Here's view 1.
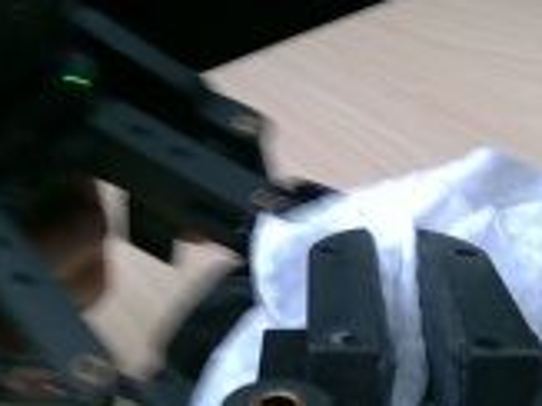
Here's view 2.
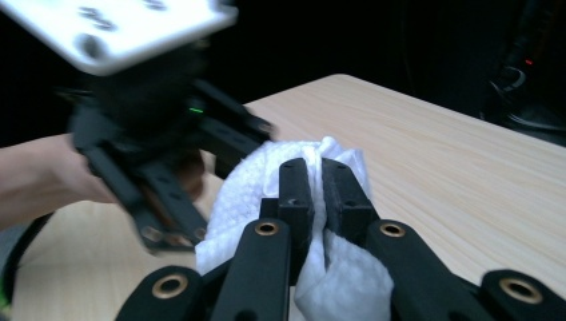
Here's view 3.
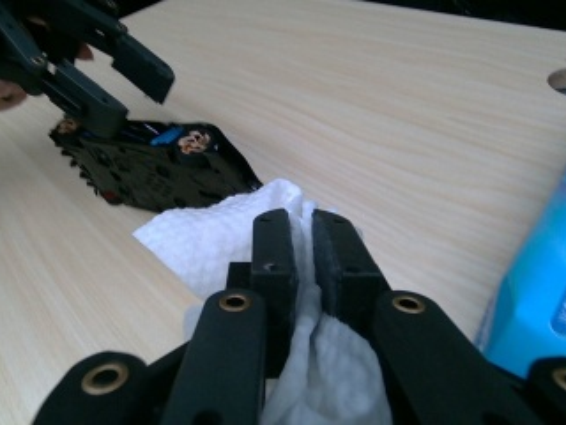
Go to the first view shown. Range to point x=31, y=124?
approximately 15.8 cm
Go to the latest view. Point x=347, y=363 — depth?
approximately 6.7 cm
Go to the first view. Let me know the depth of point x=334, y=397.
approximately 7.3 cm
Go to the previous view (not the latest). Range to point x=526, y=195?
approximately 30.7 cm
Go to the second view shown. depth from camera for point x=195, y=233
approximately 12.8 cm
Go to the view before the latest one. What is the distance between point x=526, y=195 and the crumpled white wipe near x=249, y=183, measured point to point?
approximately 34.0 cm
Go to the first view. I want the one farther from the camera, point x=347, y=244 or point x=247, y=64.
point x=247, y=64
